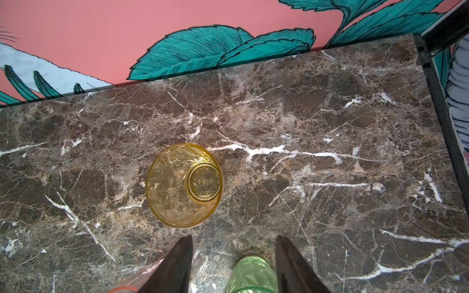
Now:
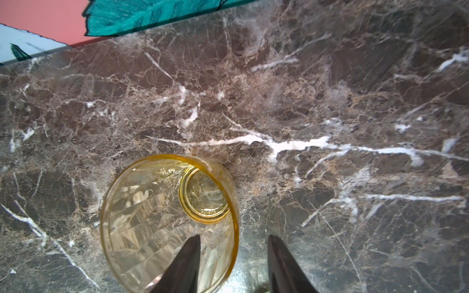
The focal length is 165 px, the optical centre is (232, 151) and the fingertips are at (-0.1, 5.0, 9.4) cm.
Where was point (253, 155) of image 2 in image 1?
[236, 157]
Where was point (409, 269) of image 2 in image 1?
[341, 234]
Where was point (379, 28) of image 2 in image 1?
[310, 83]
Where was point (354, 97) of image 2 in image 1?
[298, 121]
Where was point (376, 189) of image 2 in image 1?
[315, 179]
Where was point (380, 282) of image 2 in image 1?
[323, 245]
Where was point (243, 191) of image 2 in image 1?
[229, 182]
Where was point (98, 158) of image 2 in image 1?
[127, 160]
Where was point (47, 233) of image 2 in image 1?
[79, 217]
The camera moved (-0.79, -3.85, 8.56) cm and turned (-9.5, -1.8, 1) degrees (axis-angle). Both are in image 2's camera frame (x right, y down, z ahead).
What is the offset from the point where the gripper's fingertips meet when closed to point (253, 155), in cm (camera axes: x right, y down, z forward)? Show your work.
Same point in image 1: (236, 157)
Lens distortion: small
Without the rotation = (236, 157) rotated by (9.5, 1.8, -1) degrees = (241, 129)
Shift in y = 129 - 155 = -26 px
Pixels from centre = 129 - 151 = -22 px
Depth = (focal length * move down - pixels from centre * move ahead) / shift = (165 * (-3.85) - (-22) * 8.56) / (-26) = (-635.25 - (-188.32)) / (-26) = -446.93 / (-26) = 17.2 cm
Right of the camera = (x - centre x) * depth / focal length = (253 - 232) * 17.2 / 165 = 2.2 cm
Down from the camera = (y - centre y) * depth / focal length = (155 - 151) * 17.2 / 165 = 0.4 cm
Offset = (right, down, depth) - fingertips = (2.2, 0.4, 17.2) - (-0.1, 5.0, 9.4) = (2.3, -4.6, 7.8) cm
Would the fingertips close on that exact spot? no
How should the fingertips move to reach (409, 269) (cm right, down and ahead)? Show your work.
Same point in image 1: (341, 234)
Lens distortion: small
Without the rotation = (341, 234) rotated by (9.5, 1.8, -1) degrees = (342, 202)
Shift in x = 342 - 409 = -67 px
Pixels from centre = 342 - 232 = 110 px
Depth = (focal length * move right - pixels from centre * move ahead) / shift = (165 * (-0.79) - 110 * 8.56) / (-67) = (-130.35 - 941.6) / (-67) = -1071.95 / (-67) = 16.0 cm
Right of the camera ≈ 17.3 cm
Down from the camera ≈ 10.7 cm
Offset = (right, down, depth) - fingertips = (17.3, 10.7, 16.0) - (-0.1, 5.0, 9.4) = (17.4, 5.7, 6.6) cm
Would the fingertips close on that exact spot? no
